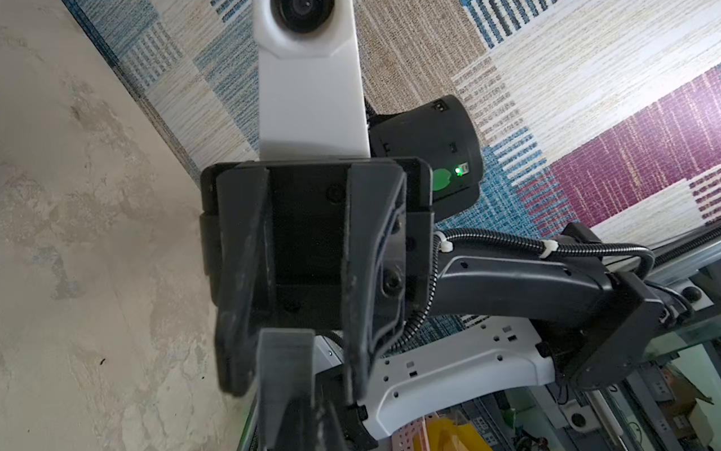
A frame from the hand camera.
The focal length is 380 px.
1. Could you work out the distance between pixel <301, 423> and pixel <475, 160>? (in mm) No need to be exact. Leave out the unit.
186
2. How far into the scene is pixel <387, 399>, counting from the camera? (in mm) No need to be exact. Leave out the unit.
410
3. Which has the larger depth value, pixel <585, 27> or pixel <475, 160>?
pixel <585, 27>
4. Are the camera and pixel <246, 203> separated by more than 270mm?
no
